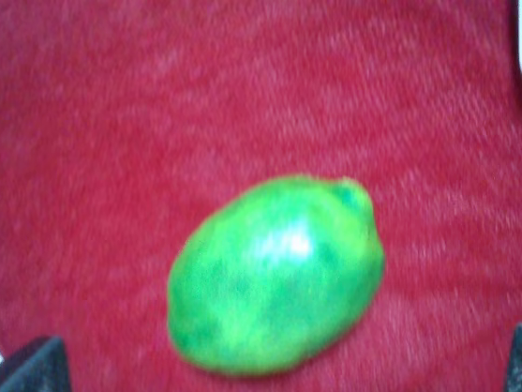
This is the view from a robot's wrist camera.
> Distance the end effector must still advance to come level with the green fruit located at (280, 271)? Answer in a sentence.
The approach-axis offset between the TCP and the green fruit located at (280, 271) is 5.9 centimetres.
